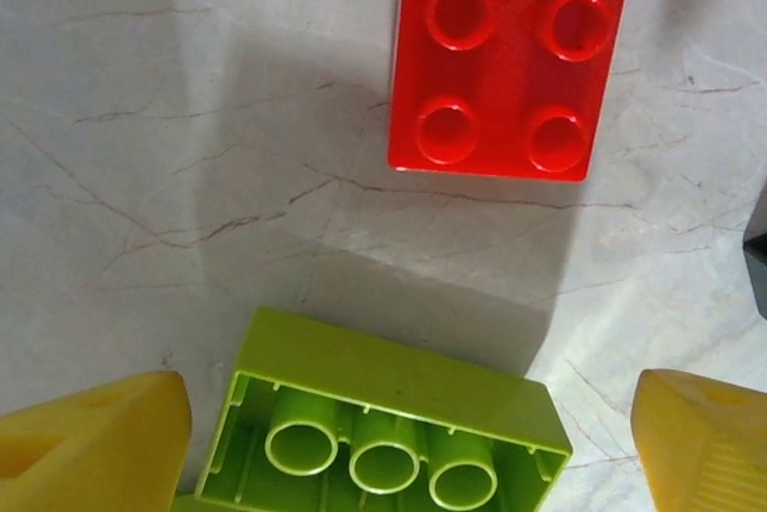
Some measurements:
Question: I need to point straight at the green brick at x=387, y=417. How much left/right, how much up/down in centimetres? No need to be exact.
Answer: left 0 cm, then down 1 cm

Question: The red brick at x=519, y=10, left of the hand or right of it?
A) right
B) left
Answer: A) right

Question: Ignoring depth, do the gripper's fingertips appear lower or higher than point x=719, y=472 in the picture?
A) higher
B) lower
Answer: A) higher

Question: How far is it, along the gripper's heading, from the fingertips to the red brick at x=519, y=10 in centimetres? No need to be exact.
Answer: 1 cm

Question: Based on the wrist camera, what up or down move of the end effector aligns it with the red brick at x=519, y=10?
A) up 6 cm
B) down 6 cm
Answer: A) up 6 cm

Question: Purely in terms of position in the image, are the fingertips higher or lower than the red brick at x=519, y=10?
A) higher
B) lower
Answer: B) lower

